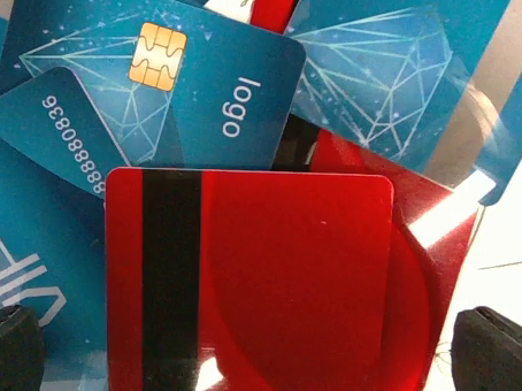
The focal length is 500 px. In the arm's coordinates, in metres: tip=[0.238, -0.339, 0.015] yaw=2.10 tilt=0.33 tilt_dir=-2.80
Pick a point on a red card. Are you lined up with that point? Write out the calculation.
Red card: at (258, 271)
Going straight down, the gripper lands at: (249, 333)
Error right in the image ≈ 0.003 m
Error up in the image ≈ 0.012 m
Image right, in the arm's axes = (cos(yaw), sin(yaw)) = (cos(2.10), sin(2.10)) = (-0.505, 0.863)
Image up, in the arm's axes = (-sin(yaw), cos(yaw)) = (-0.863, -0.505)
Move = error right * image right + error up * image up = 0.003 * (-0.505, 0.863) + 0.012 * (-0.863, -0.505) = (-0.012, -0.003) m
New position = tip + move = (0.238, -0.339) + (-0.012, -0.003) = (0.226, -0.342) m
Distance to move = sqrt((-0.012)^2 + (-0.003)^2) = 0.012 m
Lined up (within 0.02 m)? 0.012 < 0.02, so yes
